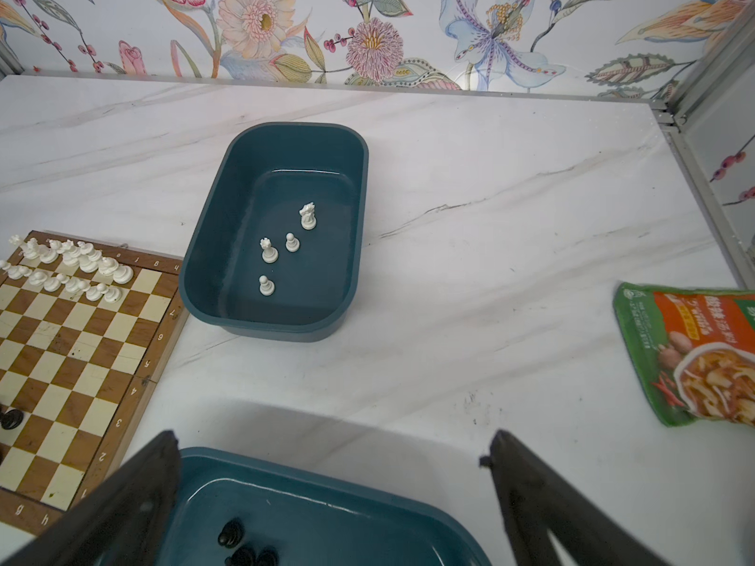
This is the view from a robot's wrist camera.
State the distance between the gripper fingertips and the board located at [61, 356]. Use a full sentence.

The distance separating the board located at [61, 356] from the fingertips is 343 millimeters.

What planar nudge makes the fingers point straight at the black pawn located at [231, 533]? Use a full sentence.

The planar move that aligns the end effector with the black pawn located at [231, 533] is 74 millimeters to the left and 188 millimeters down.

From the camera, how far is the black pawn located at [231, 533]? Use a full sentence.

The z-distance from the camera to the black pawn located at [231, 533] is 238 millimeters.

